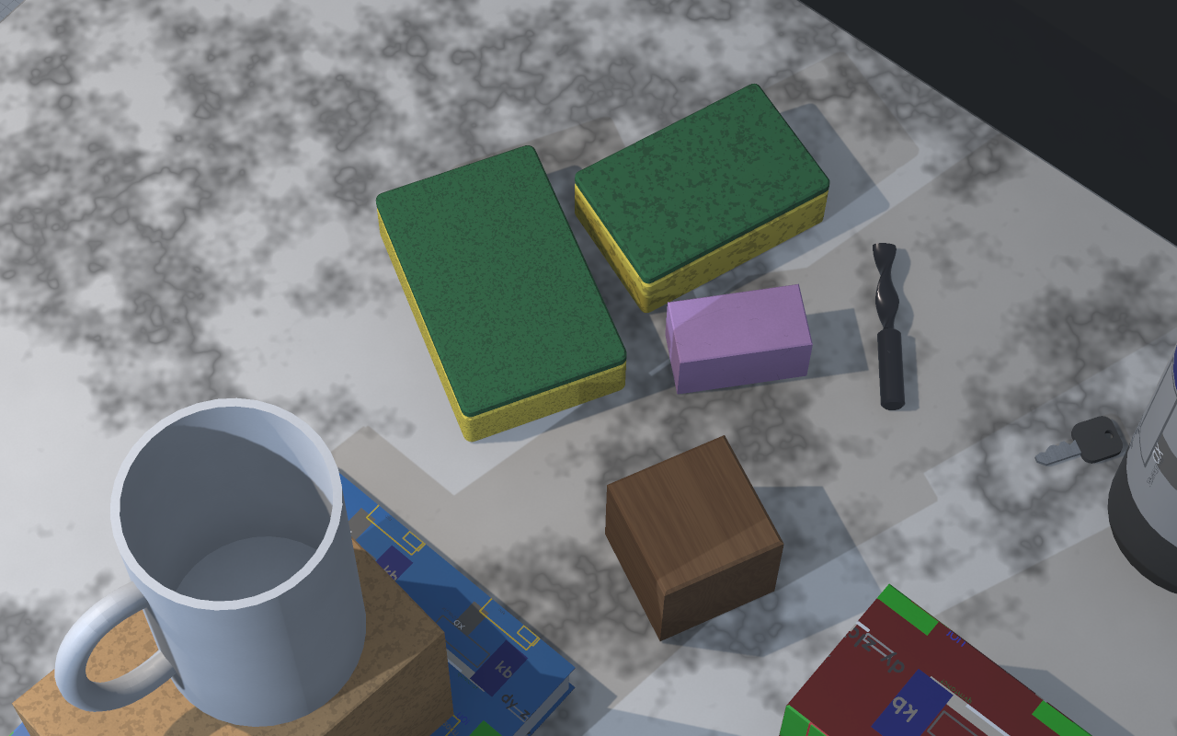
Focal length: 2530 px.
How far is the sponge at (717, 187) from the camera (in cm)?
110.3
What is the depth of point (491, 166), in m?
1.093
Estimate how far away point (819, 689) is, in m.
0.944
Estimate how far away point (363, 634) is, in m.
0.900
